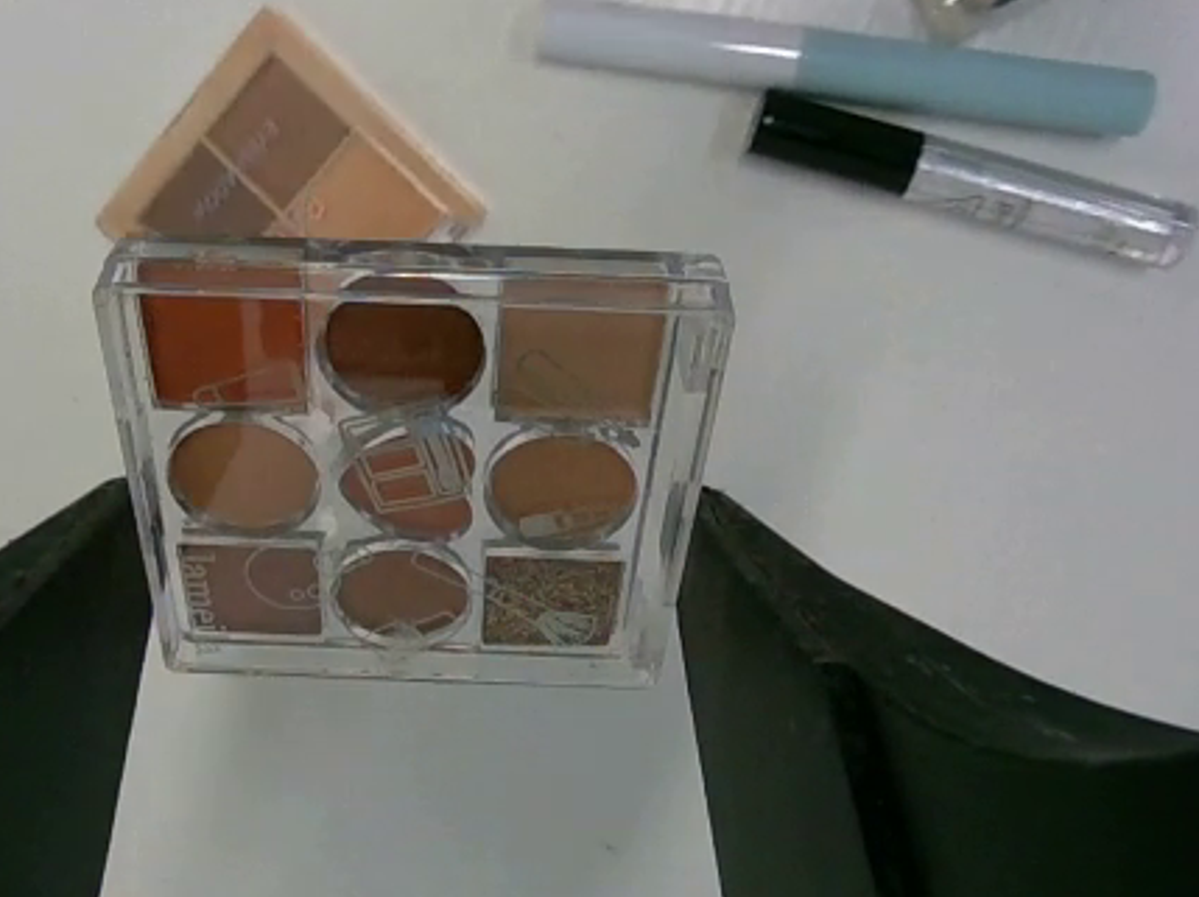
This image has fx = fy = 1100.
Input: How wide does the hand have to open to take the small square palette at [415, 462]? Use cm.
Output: About 6.9 cm, judging by the image.
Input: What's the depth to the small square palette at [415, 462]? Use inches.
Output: I'd estimate 5.2 in.
